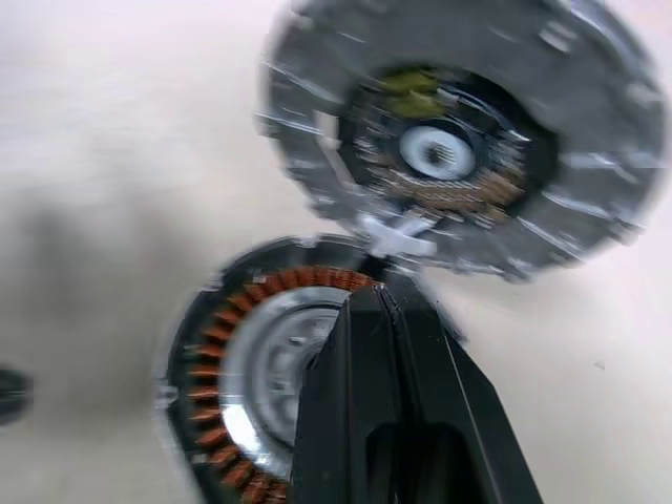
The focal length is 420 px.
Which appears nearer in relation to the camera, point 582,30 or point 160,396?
point 582,30

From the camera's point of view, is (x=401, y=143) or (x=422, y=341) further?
(x=401, y=143)

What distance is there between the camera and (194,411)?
115mm

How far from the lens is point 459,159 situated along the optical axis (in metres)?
0.105

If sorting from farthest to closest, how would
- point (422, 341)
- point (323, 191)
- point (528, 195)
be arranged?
1. point (323, 191)
2. point (528, 195)
3. point (422, 341)

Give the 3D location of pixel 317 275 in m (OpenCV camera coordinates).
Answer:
(-0.005, 0.007, 0.144)

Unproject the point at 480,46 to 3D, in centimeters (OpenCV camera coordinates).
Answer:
(2.7, -3.9, 7.7)

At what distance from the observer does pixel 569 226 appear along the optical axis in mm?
102

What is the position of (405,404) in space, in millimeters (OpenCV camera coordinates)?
(10, 22, 60)

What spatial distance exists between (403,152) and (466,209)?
2.4 centimetres

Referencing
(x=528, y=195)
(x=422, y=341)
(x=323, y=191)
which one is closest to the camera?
(x=422, y=341)

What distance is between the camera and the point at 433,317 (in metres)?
0.072

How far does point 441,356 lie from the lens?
6.5cm

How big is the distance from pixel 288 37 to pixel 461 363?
0.075 meters

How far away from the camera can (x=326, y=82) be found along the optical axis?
9.7 centimetres

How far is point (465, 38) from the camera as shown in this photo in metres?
0.077

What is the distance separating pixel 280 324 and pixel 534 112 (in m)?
0.090

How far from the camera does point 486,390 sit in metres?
0.063

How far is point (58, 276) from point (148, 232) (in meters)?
0.034

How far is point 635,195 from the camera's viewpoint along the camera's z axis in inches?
3.44

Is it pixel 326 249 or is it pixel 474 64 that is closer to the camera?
pixel 474 64

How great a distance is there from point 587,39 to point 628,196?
0.037 m
